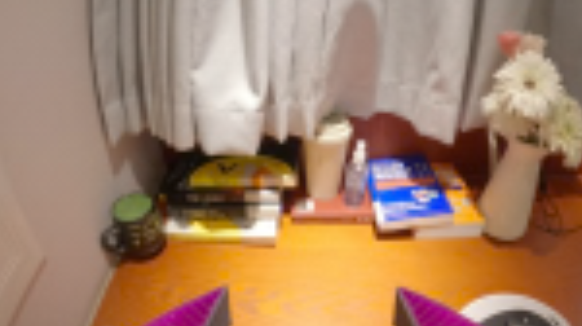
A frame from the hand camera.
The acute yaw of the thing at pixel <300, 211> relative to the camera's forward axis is 84°.
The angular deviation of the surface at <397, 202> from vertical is 83°.
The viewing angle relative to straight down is 58°.
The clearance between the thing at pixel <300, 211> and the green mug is 23.7 cm.
